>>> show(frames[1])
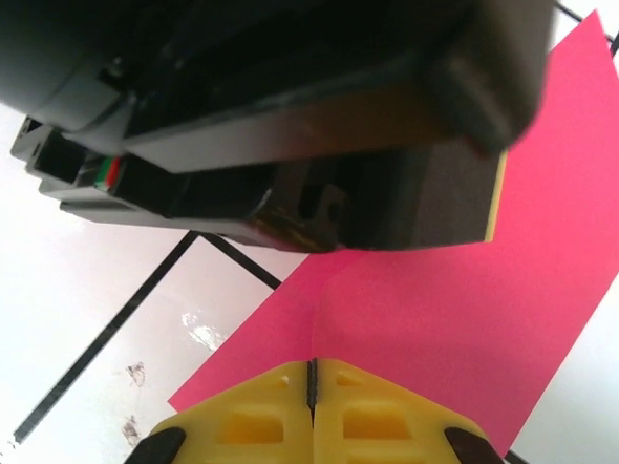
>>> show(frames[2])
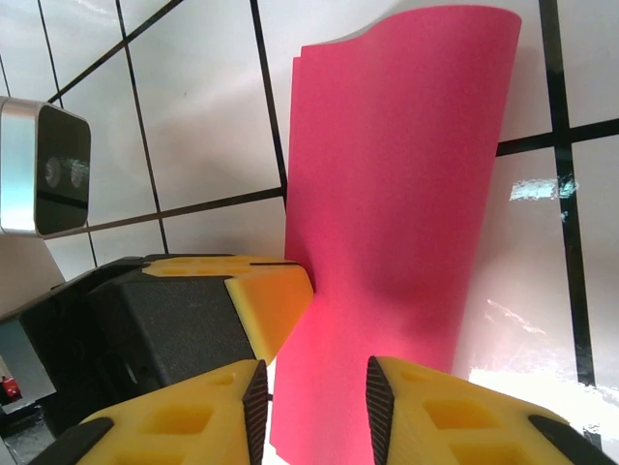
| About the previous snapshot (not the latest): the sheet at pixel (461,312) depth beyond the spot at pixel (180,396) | 0.9 inches |
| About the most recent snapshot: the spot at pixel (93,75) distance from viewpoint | 9.6 inches |
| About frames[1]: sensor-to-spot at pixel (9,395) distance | 4.9 inches |
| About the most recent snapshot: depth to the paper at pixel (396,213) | 4.8 inches |
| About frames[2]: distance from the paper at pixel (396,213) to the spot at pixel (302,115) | 2.3 inches |
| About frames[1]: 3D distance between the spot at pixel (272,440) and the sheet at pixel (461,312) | 4.1 inches |
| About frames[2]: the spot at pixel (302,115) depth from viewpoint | 5.9 inches |
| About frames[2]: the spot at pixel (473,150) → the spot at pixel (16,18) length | 14.5 inches |
